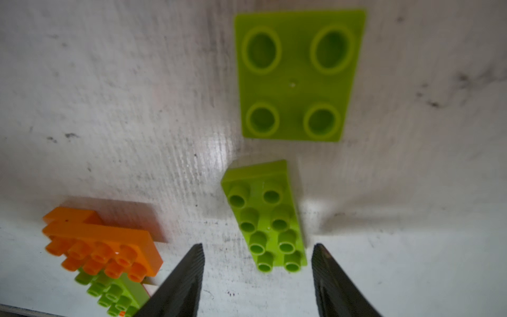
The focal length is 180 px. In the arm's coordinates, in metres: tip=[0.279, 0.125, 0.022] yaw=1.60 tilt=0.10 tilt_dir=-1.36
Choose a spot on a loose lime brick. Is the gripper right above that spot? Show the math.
Loose lime brick: pixel (268, 216)
Spot straight below the gripper: (256, 253)
Error right in the picture ≈ 0.005 m
Error up in the picture ≈ 0.023 m
Picture right, in the arm's axes = (cos(yaw), sin(yaw)) = (cos(1.60), sin(1.60)) = (-0.029, 1.000)
Picture up, in the arm's axes = (-sin(yaw), cos(yaw)) = (-1.000, -0.029)
Move = error right × picture right + error up × picture up = 0.005 × (-0.029, 1.000) + 0.023 × (-1.000, -0.029) = (-0.023, 0.004) m
New position = tip + move = (0.279, 0.125) + (-0.023, 0.004) = (0.256, 0.129) m
Length of the move = √((-0.023)² + 0.004²) = 0.023 m
Lined up (within 0.02 m)? 0.023 ≥ 0.02, so no
